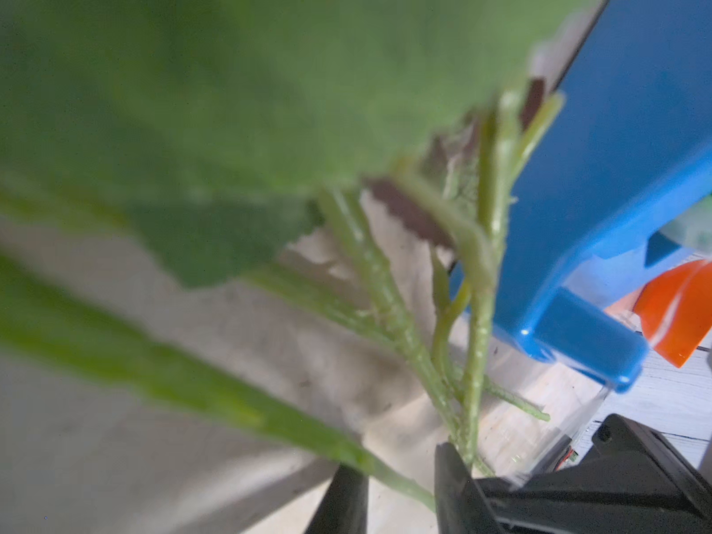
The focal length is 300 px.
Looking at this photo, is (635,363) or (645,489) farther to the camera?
(645,489)

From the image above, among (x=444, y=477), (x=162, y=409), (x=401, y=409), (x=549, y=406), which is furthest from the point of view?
(x=549, y=406)

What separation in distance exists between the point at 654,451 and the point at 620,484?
0.030m

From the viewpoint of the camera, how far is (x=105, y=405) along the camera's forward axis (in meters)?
0.045

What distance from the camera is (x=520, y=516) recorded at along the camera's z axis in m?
0.095

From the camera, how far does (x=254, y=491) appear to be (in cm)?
6.8

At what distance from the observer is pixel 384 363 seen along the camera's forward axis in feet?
0.248

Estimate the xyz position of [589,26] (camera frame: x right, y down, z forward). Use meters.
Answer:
(0.052, -0.050, 0.062)

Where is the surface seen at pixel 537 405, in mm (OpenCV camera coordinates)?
(147, 105, 225)

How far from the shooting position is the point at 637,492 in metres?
0.095

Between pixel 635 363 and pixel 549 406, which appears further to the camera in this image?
pixel 549 406

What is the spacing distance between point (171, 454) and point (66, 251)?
0.110 ft

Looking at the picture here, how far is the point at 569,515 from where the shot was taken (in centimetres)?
9.3

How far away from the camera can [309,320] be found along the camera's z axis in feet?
0.183

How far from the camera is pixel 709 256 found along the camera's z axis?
6.2 centimetres

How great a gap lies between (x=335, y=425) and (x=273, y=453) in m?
0.016

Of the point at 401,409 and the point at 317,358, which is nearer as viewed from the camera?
the point at 317,358

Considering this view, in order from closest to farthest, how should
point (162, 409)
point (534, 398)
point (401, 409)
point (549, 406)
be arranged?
point (162, 409) → point (401, 409) → point (534, 398) → point (549, 406)

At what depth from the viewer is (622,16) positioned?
0.059 meters

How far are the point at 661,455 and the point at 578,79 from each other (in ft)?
0.472

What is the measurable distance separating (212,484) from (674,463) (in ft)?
0.553

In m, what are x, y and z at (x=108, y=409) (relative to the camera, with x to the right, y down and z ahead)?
(-0.034, 0.019, 0.045)

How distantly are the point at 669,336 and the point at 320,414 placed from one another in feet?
1.198
